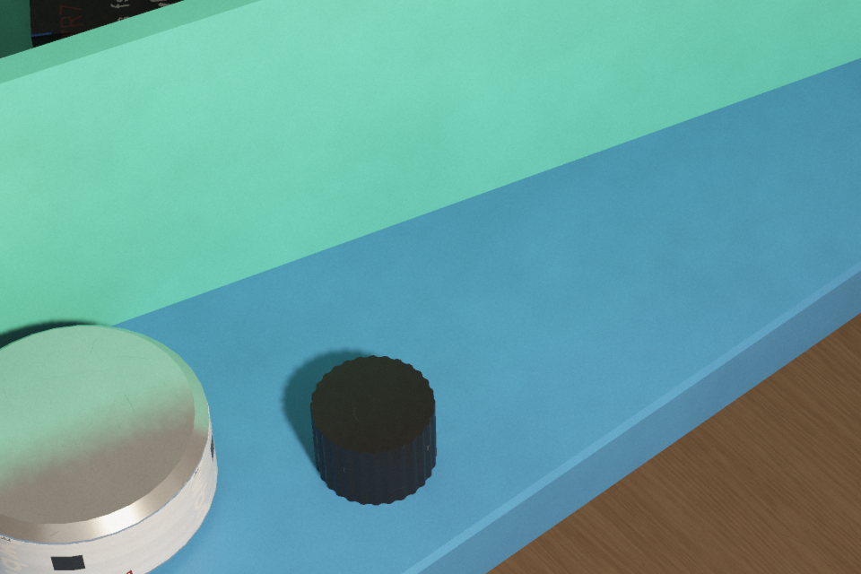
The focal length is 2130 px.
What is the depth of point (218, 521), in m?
0.672
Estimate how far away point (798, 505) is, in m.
1.721
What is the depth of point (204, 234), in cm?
71.6
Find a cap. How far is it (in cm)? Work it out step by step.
Location: (374, 430)
Opposite edges: (368, 357), (381, 503)
Size in pixels = √((381 - 368)² + (503 - 357)²) = 147 px
Physical size ≈ 4.6 cm
Depth = focal length × physical size / size in pixels = 2130 × 4.6 / 147 = 66.7 cm
